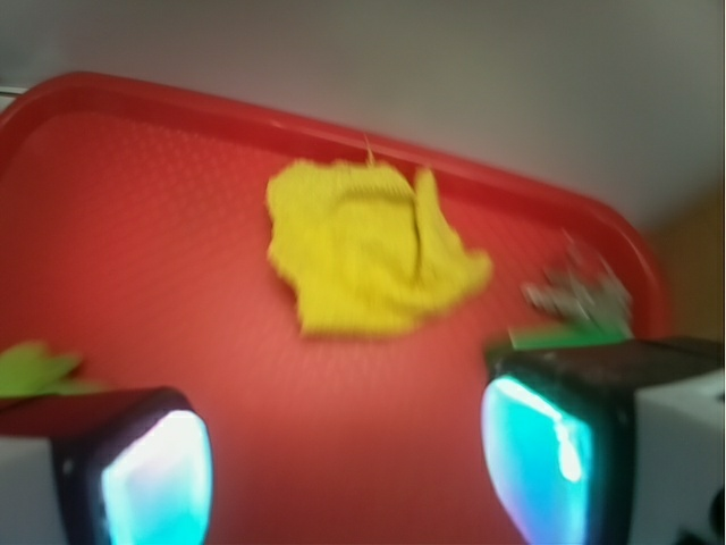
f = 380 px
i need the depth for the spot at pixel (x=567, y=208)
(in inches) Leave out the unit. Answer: 9.8
